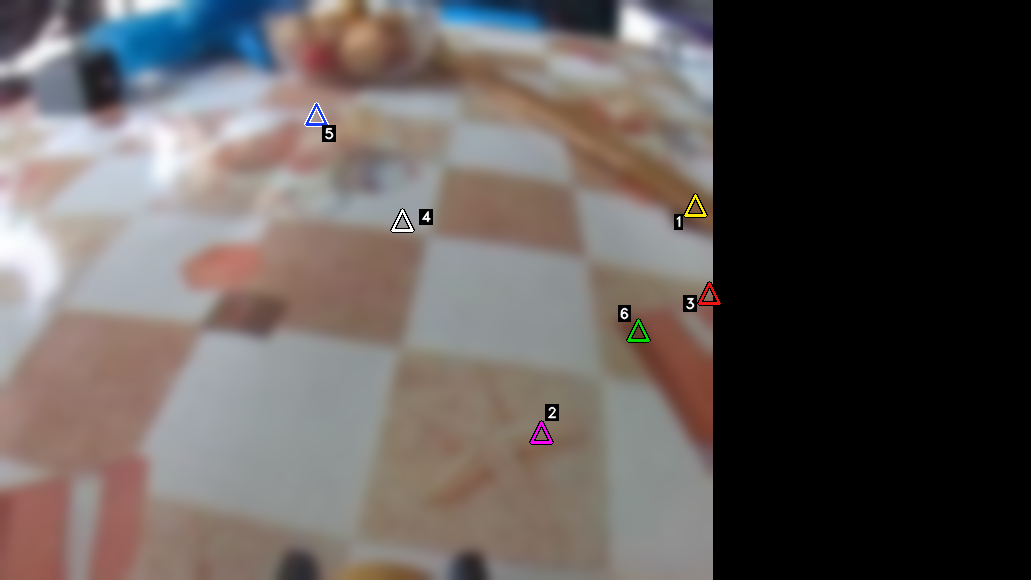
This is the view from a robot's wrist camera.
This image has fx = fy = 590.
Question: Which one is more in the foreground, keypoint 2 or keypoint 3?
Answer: keypoint 2

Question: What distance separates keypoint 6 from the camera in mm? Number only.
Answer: 186

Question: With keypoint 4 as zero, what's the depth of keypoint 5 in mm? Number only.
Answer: 105

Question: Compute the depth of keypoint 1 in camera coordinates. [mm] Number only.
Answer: 240

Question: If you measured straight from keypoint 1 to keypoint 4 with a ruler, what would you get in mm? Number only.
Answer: 136

